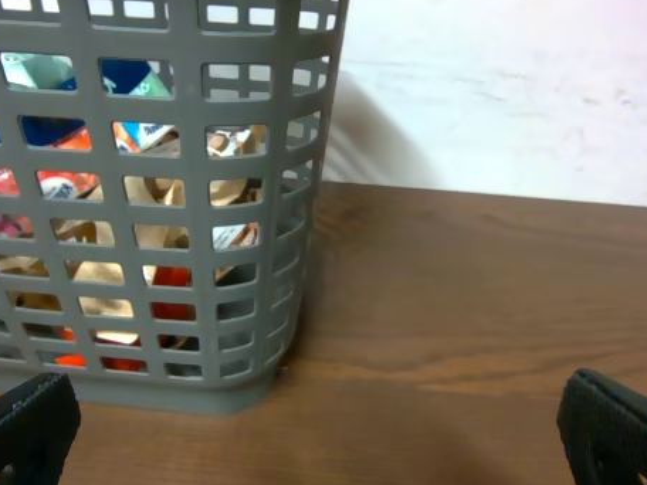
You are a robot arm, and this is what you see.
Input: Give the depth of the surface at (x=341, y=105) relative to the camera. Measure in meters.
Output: Looks like 0.580 m.
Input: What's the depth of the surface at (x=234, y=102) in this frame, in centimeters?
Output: That's 16.9 cm.
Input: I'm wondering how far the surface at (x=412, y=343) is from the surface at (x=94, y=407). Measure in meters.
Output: Around 0.231 m.
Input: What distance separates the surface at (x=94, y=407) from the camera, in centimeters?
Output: It's 29.5 cm away.
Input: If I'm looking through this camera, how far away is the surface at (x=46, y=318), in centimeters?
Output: The surface at (x=46, y=318) sits about 24.2 cm away.
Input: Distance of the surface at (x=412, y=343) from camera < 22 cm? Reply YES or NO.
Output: NO.
